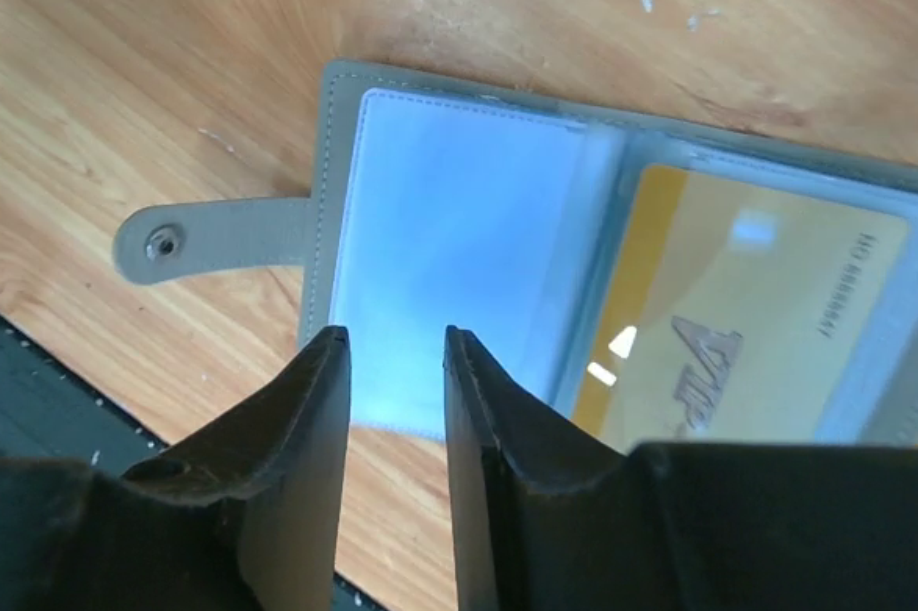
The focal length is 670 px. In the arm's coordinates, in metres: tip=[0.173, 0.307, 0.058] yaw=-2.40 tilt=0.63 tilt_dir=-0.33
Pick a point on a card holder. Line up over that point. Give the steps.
Card holder: at (463, 225)
Where the gripper would land: (411, 297)
Offset right in the image ≈ 0.013 m
Offset up in the image ≈ 0.020 m
Image right, in the arm's axes = (cos(yaw), sin(yaw)) = (cos(-2.40), sin(-2.40)) = (-0.737, -0.675)
Image up, in the arm's axes = (-sin(yaw), cos(yaw)) = (0.675, -0.737)
Move = offset right × image right + offset up × image up = 0.013 × (-0.737, -0.675) + 0.020 × (0.675, -0.737) = (0.004, -0.024) m
Target = tip + move = (0.173, 0.307) + (0.004, -0.024) = (0.177, 0.283) m
Length of the move = √(0.004² + (-0.024)²) = 0.024 m
Lined up before moving (within 0.02 m)? 0.024 ≥ 0.02, so no
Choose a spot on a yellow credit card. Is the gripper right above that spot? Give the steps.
Yellow credit card: at (754, 264)
Where the gripper would land: (411, 297)
Offset right in the image ≈ 0.079 m
Offset up in the image ≈ 0.016 m
Image right, in the arm's axes = (cos(yaw), sin(yaw)) = (cos(-2.40), sin(-2.40)) = (-0.737, -0.675)
Image up, in the arm's axes = (-sin(yaw), cos(yaw)) = (0.675, -0.737)
Move = offset right × image right + offset up × image up = 0.079 × (-0.737, -0.675) + 0.016 × (0.675, -0.737) = (-0.047, -0.065) m
Target = tip + move = (0.173, 0.307) + (-0.047, -0.065) = (0.126, 0.242) m
Length of the move = √((-0.047)² + (-0.065)²) = 0.080 m
Lined up (within 0.02 m)? 0.080 ≥ 0.02, so no
